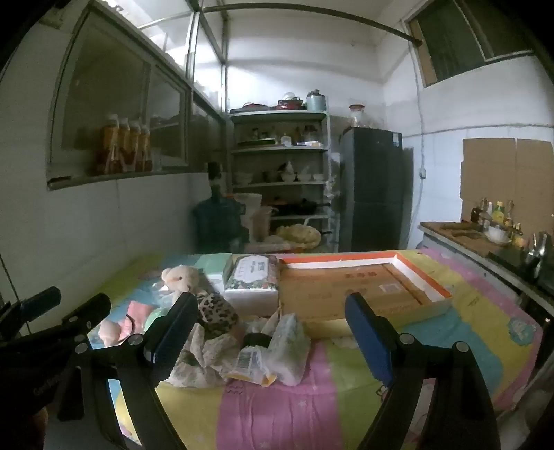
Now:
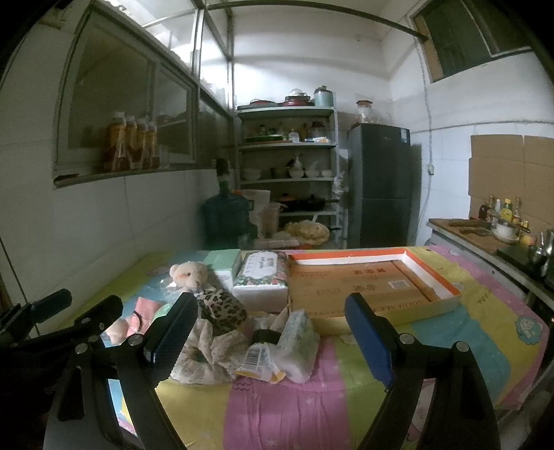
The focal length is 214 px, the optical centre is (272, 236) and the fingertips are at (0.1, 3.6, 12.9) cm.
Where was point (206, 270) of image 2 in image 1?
[198, 274]
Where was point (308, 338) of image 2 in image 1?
[299, 342]
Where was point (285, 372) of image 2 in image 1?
[276, 375]
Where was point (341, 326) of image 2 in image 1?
[333, 329]
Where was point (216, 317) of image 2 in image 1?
[208, 321]
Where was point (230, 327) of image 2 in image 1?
[222, 330]
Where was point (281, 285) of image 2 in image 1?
[272, 289]
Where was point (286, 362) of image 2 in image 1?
[278, 365]
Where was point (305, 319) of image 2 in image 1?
[296, 323]
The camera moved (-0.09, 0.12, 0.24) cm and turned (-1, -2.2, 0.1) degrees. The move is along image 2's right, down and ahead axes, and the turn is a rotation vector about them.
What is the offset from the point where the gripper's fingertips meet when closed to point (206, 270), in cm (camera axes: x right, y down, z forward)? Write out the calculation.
In image 1: (198, 274)
Lens distortion: small
Without the rotation = (198, 274) rotated by (1, 2.2, -0.1) degrees = (207, 270)
Parallax in x = 207 - 206 = 1 px, too small to triangulate
Estimated depth ≈ 33.6 cm
Right of the camera ≈ -10.8 cm
Down from the camera ≈ 5.5 cm
From the fingertips = (right, down, depth) - fingertips = (-10.8, 5.5, 33.6) - (0.1, 3.6, 12.9) = (-10.9, 1.9, 20.7) cm
Between the fingers? no
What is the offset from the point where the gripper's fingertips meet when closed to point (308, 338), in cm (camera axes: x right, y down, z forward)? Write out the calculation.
In image 1: (299, 342)
Lens distortion: small
Without the rotation = (299, 342) rotated by (1, 2.2, -0.1) degrees = (307, 338)
Parallax in x = 307 - 308 = -1 px, too small to triangulate
Estimated depth ≈ 22.2 cm
Right of the camera ≈ 4.1 cm
Down from the camera ≈ 11.6 cm
From the fingertips = (right, down, depth) - fingertips = (4.1, 11.6, 22.2) - (0.1, 3.6, 12.9) = (4.0, 8.0, 9.3) cm
Between the fingers? no
